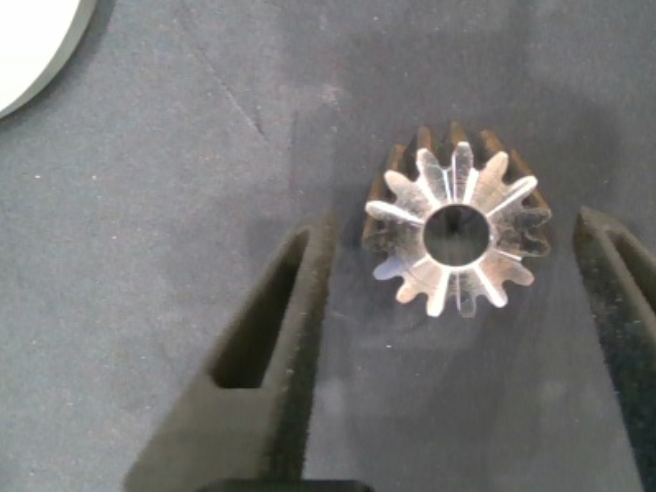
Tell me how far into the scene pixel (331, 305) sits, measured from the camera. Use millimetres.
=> about 157 mm
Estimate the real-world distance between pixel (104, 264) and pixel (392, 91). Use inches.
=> about 4 in
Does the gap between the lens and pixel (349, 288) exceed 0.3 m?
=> no
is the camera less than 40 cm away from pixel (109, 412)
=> yes
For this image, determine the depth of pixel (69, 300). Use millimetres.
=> about 170 mm
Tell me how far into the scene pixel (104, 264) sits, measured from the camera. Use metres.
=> about 0.16 m
